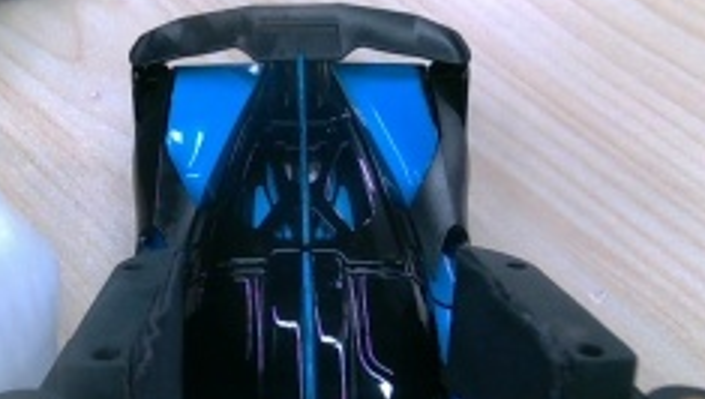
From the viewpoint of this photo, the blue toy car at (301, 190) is 10.2cm away.
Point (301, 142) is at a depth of 10.7cm.
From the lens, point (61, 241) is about 14.0cm away.
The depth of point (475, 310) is 8.6cm.
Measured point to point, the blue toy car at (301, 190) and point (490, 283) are 3.3cm apart.
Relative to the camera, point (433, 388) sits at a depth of 8.8cm.
